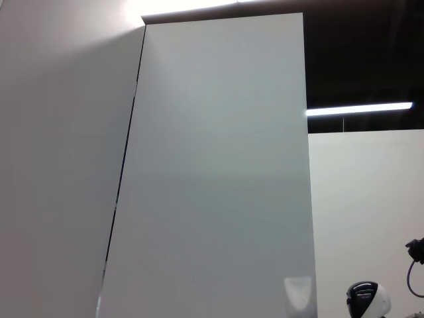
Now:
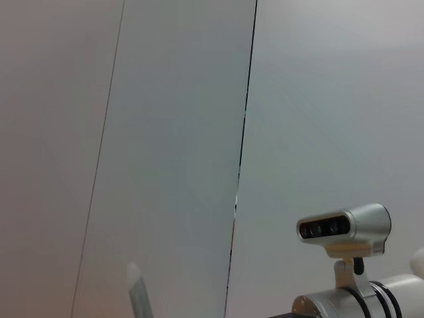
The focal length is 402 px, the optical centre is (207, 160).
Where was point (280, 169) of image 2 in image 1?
[147, 304]
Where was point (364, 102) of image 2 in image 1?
[236, 230]
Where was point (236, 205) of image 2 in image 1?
out of view
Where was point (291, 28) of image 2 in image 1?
[165, 147]
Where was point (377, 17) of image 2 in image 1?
[247, 147]
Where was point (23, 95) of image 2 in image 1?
out of view
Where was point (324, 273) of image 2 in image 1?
out of view
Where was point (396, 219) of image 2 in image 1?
out of view
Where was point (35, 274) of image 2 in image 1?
out of view
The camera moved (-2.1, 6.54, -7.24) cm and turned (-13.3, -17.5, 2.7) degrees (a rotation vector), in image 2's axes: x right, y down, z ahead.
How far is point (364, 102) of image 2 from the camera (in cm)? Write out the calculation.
Same point in image 1: (236, 230)
Lens distortion: small
With the camera's turn undone = (236, 230) rotated by (13.3, 17.5, -2.7) degrees = (367, 132)
Disparity in y = 132 − 102 = 30 px
Pixels from centre = 132 − 160 = -28 px
Depth = (focal length × move down − pixels from centre × move ahead) / disparity = (402 × 6.54 − (-28) × (-7.24)) / 30 = (2629.08 − 202.72) / 30 = 2426.36 / 30 = 80.9 cm
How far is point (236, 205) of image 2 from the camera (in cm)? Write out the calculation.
Same point in image 1: out of view, so can't triangulate
Estimated depth ≈ 88.1 cm
